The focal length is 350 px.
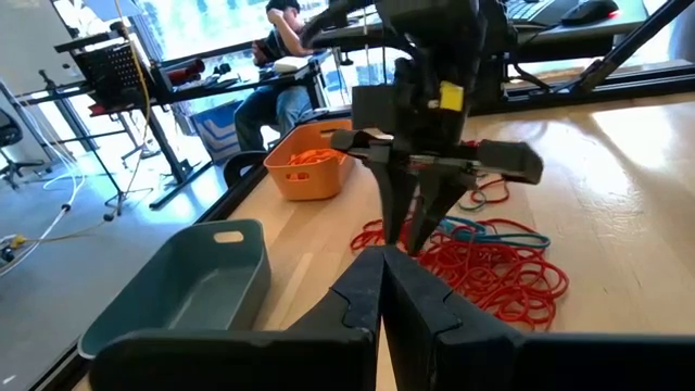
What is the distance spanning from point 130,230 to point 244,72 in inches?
50.95

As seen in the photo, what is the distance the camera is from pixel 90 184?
3266 mm

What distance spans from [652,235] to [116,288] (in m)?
2.14

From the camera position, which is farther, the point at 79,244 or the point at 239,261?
the point at 79,244

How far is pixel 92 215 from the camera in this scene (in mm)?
2660

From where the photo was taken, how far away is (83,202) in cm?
294.6

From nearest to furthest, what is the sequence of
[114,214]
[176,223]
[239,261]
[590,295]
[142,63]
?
[590,295] < [239,261] < [142,63] < [176,223] < [114,214]

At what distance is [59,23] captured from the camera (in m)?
2.87

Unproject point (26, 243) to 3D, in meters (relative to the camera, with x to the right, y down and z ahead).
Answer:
(-2.329, 0.323, 2.502)

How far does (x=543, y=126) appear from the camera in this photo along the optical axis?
0.53 metres

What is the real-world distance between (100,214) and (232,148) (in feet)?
3.62

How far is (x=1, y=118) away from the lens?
3417mm

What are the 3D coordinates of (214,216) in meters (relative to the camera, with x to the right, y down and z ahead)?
(-0.183, 0.024, 0.472)

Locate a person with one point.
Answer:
(275,54)

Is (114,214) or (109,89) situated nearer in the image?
(109,89)

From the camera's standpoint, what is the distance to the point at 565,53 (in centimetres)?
69.4

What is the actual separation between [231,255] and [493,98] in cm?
49.9

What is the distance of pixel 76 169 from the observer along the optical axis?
352.9cm
